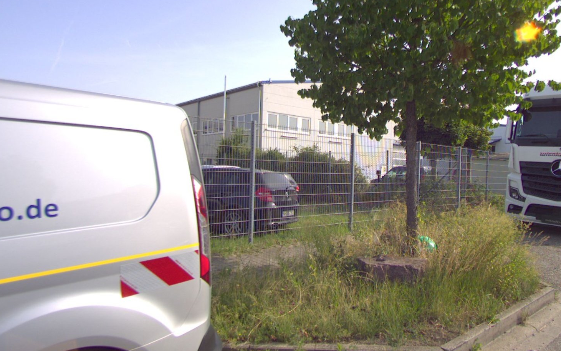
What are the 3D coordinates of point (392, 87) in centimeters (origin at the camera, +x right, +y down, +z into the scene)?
(127, -95, 422)

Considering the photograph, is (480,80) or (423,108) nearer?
(480,80)

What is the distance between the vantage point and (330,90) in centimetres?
496

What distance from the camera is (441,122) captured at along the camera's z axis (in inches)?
190

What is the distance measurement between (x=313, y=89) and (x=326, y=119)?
61 cm

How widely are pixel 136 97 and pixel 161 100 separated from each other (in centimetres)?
13

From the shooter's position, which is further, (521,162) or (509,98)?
(521,162)

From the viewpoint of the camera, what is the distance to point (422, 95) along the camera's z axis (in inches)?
168

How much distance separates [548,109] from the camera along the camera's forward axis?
28.9ft

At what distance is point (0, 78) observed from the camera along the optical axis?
1881mm

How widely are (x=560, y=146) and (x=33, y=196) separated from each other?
1020 cm

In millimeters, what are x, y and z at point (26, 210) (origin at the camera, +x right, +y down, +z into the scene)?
(-994, 133, 1570)

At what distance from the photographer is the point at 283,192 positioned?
7306 mm

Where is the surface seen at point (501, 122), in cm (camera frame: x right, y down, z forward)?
(300, -69, 498)

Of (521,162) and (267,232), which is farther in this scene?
(521,162)

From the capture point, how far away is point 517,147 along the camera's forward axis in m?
9.26

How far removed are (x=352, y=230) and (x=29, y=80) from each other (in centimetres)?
691

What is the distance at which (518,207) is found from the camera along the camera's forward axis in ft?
30.5

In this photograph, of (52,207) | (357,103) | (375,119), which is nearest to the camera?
(52,207)

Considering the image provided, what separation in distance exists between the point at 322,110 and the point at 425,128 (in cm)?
880

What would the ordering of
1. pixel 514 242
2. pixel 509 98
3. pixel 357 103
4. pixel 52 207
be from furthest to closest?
pixel 514 242 > pixel 357 103 > pixel 509 98 > pixel 52 207

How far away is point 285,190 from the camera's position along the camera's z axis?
7.41m

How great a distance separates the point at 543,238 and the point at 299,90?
20.9ft
